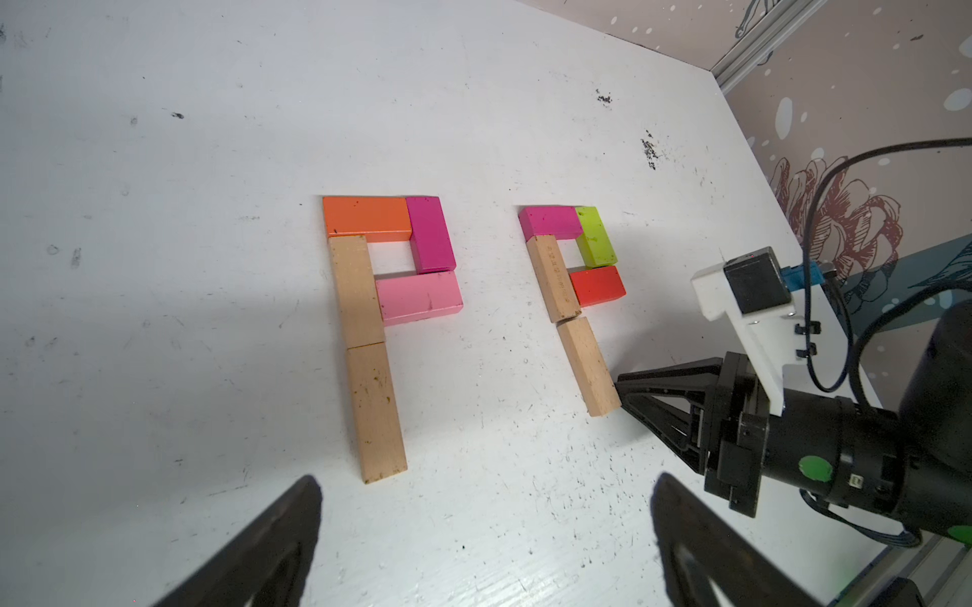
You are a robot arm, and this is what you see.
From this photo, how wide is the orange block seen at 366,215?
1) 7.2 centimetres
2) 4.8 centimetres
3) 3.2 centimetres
3

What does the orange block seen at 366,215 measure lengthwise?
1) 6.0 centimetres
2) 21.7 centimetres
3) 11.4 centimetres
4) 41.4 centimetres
1

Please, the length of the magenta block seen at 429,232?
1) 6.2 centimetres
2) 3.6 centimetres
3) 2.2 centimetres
1

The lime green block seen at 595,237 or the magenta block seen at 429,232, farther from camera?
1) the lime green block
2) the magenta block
1

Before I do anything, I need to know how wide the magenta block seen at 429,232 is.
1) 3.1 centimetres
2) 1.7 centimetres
1

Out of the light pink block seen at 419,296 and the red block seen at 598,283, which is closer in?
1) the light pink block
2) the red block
1

